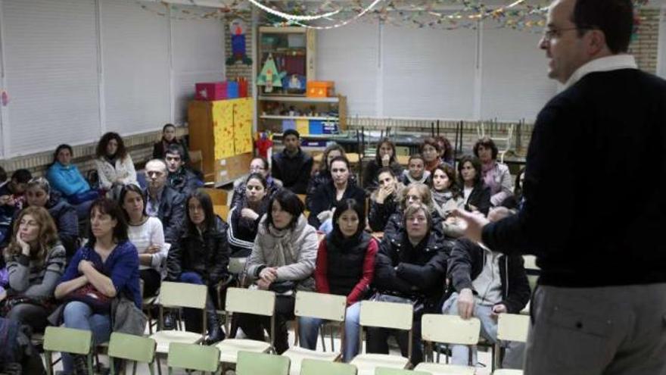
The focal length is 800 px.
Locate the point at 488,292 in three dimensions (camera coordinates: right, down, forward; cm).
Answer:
(103, 70, 528)

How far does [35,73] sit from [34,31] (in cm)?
47

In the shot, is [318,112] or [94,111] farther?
[318,112]

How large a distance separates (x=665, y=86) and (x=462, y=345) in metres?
3.35

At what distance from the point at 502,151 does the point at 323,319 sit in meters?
7.51

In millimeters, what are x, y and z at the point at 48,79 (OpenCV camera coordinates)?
(-3326, -1267, 9352)

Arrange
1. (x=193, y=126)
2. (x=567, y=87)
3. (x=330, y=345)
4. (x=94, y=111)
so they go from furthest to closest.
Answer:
(x=193, y=126), (x=94, y=111), (x=330, y=345), (x=567, y=87)

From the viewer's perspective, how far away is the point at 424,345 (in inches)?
211

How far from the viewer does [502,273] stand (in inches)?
207

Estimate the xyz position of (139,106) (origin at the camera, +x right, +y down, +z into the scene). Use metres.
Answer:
(-2.74, -1.15, 11.34)

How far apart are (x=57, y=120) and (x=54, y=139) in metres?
0.23

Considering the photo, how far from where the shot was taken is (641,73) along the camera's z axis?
5.85ft

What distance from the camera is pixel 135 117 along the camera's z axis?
11.2 m

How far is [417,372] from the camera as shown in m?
4.04

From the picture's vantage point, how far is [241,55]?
13523mm

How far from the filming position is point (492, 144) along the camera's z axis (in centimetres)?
870

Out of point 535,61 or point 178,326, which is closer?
point 178,326

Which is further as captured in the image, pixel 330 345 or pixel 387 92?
pixel 387 92

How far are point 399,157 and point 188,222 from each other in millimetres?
5940

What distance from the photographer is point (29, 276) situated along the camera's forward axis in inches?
220

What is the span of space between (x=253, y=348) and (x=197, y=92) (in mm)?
7994

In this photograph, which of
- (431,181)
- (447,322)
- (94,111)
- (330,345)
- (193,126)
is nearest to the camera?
(447,322)

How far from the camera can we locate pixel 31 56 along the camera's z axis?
9016 millimetres
